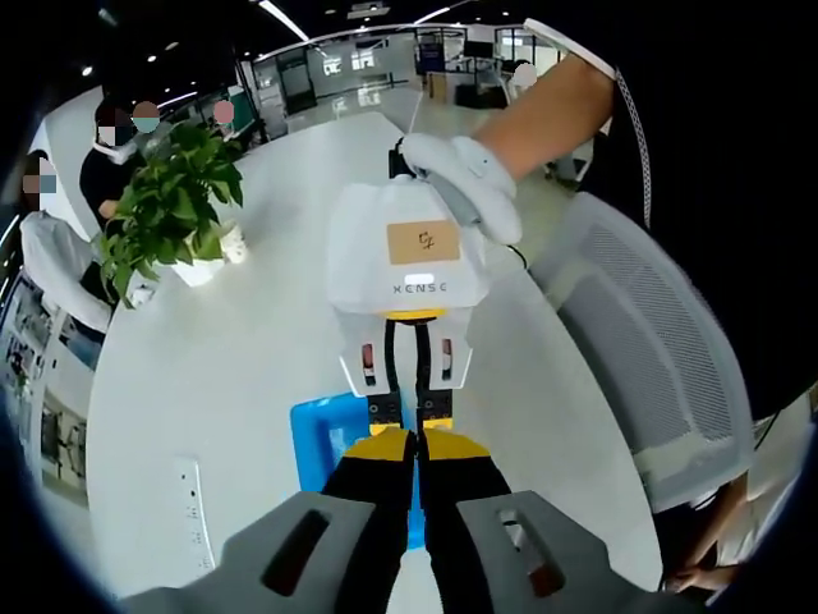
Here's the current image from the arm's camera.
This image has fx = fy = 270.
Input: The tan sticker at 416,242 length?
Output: 2.5 centimeters
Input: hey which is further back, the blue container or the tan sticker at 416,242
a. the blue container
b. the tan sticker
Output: a.
